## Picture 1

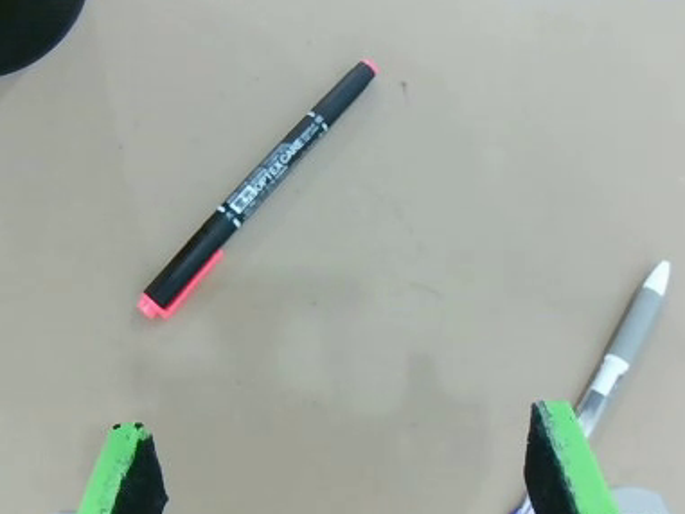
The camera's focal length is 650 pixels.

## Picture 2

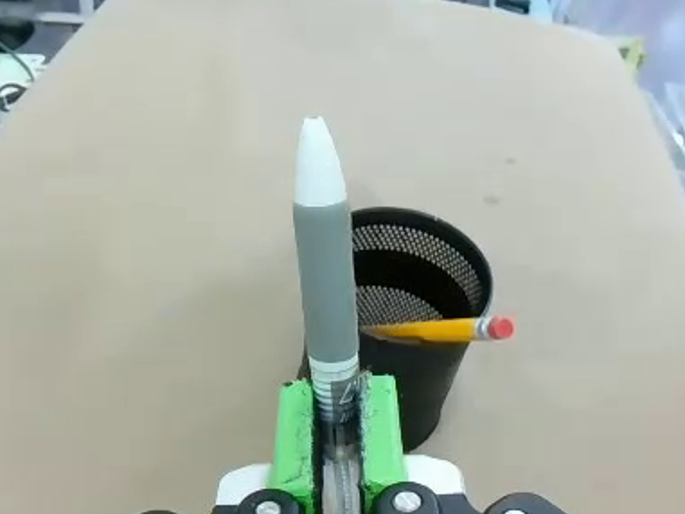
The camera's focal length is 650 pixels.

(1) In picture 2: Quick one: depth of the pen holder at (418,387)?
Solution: 28.0 centimeters.
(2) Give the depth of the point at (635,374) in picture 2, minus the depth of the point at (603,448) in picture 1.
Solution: 11.7 centimeters.
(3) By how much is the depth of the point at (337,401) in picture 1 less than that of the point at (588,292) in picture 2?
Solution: 17.8 centimeters.
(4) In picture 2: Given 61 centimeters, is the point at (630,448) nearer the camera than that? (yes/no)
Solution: Yes.
